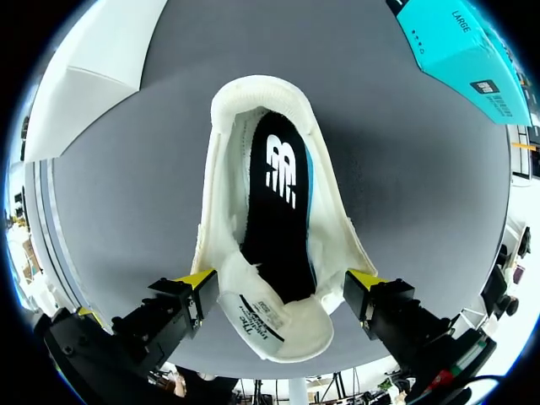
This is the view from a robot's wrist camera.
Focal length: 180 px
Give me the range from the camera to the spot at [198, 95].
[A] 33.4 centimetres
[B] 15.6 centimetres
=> [B] 15.6 centimetres
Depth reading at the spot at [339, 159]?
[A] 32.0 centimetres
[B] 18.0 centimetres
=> [B] 18.0 centimetres
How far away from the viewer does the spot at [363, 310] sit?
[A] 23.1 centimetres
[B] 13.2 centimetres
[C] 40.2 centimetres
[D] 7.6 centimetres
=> [D] 7.6 centimetres
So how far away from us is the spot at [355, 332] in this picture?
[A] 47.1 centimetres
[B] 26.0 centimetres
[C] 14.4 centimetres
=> [B] 26.0 centimetres
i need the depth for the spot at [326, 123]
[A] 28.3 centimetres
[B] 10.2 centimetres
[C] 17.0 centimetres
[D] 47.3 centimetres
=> [C] 17.0 centimetres
